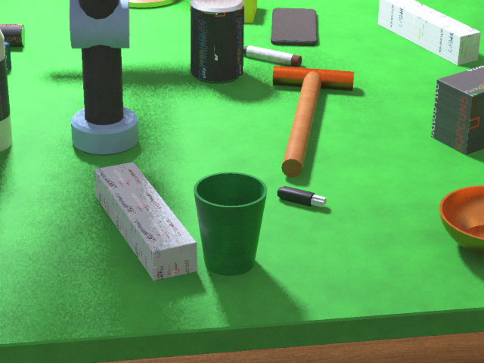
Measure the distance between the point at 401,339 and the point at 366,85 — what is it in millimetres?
1102

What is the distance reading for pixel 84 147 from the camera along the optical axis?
1450 millimetres

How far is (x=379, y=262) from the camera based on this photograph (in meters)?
1.247

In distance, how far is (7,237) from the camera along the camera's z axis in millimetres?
1279

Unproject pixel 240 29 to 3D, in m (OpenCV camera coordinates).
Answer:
(-0.003, -0.207, 1.628)

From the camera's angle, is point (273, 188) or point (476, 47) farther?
point (476, 47)

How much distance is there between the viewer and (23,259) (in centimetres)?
124.1

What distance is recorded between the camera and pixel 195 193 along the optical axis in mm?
1193

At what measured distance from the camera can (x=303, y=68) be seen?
5.369 feet

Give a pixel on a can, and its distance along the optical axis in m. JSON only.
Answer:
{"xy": [217, 40], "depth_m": 1.617}

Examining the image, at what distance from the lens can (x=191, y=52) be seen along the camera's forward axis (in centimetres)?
165.2

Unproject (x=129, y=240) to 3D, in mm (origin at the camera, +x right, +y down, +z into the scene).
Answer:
(-119, 62, 1263)

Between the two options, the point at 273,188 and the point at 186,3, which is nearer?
the point at 273,188

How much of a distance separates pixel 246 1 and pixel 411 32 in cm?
25.9

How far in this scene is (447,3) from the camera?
77.02 inches

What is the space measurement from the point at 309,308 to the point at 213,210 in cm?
13.5

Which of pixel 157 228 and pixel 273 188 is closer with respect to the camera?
pixel 157 228

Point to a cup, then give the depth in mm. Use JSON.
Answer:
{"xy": [230, 223], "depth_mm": 1181}

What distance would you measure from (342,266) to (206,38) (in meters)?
0.497
